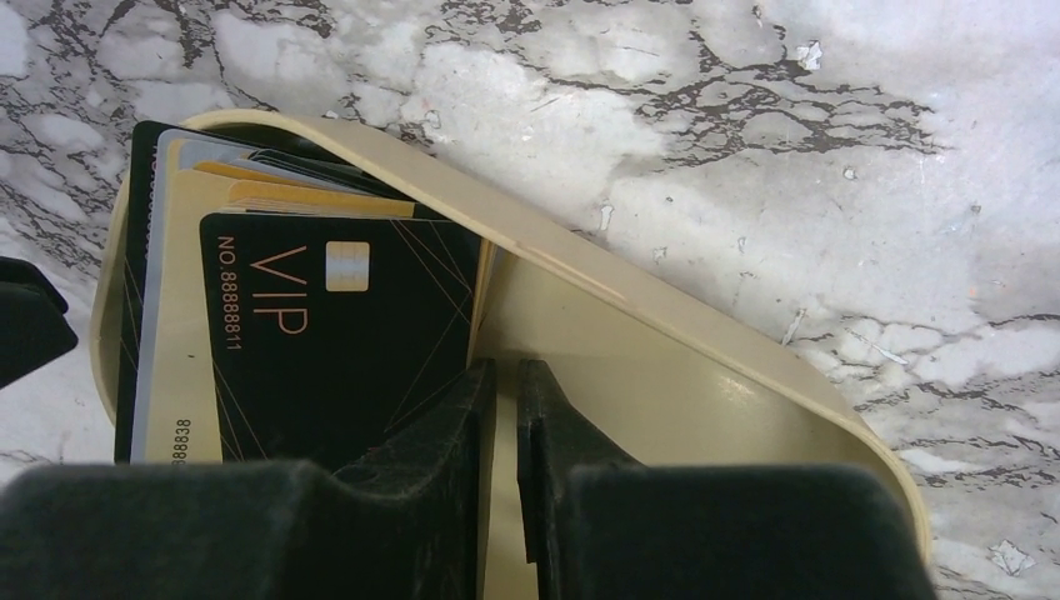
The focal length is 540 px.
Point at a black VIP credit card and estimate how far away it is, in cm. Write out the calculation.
Position in the image: (340, 294)
Opposite edges: (210, 339), (467, 348)
Span in pixels = √((467 − 210)² + (348 − 339)²) = 257 px
True span ≈ 5.5 cm
Distance from the camera = focal length × true span / span in pixels = 540 × 5.5 / 257 = 11.6 cm
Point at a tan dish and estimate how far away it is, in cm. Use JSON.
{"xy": [690, 388], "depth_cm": 15.0}
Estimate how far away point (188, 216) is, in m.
0.109
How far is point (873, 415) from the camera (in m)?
0.145
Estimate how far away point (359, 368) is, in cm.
12.5
